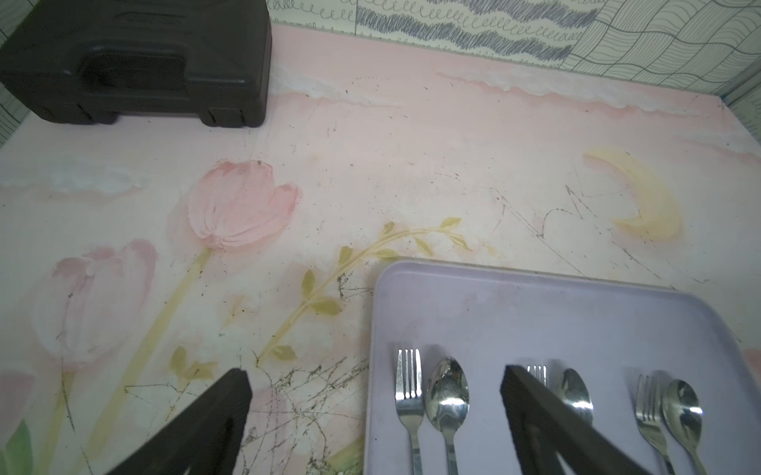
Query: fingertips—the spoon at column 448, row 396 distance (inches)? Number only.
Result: 5.9
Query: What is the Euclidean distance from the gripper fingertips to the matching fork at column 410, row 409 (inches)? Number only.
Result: 6.0
